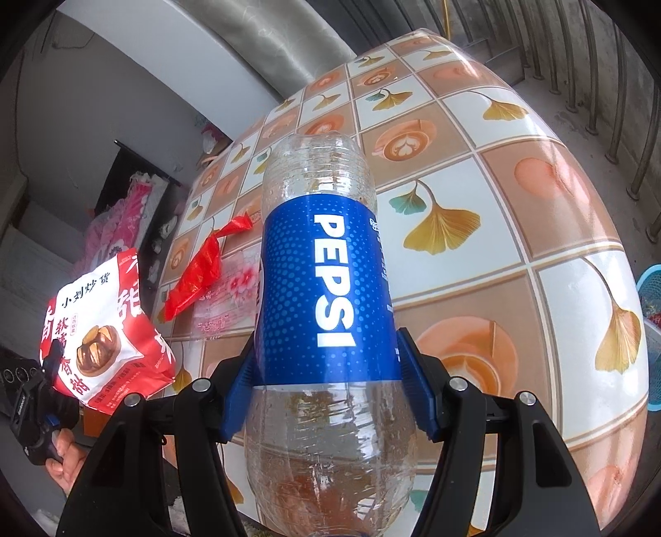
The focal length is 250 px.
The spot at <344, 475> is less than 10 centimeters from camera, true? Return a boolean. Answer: true
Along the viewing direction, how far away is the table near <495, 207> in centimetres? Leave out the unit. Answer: 13.1
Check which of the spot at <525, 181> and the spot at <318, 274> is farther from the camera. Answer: spot at <525, 181>
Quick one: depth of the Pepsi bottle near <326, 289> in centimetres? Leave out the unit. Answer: 8.8
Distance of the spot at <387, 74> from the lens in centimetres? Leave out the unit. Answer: 27.9
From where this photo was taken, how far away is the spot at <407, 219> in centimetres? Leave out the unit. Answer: 17.0
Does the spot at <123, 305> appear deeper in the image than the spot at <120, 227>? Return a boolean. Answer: false
